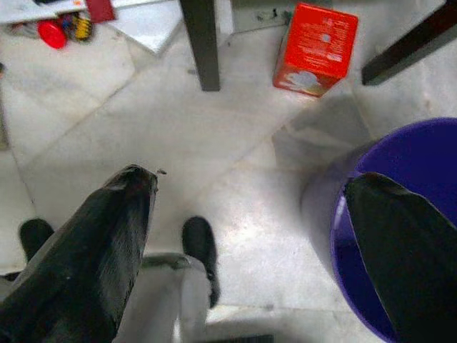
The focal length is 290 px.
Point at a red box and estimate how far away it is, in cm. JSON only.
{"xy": [318, 41], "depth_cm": 51.5}
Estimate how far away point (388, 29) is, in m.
0.630
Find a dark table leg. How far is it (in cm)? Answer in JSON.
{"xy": [437, 30], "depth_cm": 42.4}
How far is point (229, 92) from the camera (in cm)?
63.3
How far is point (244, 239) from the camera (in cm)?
64.5
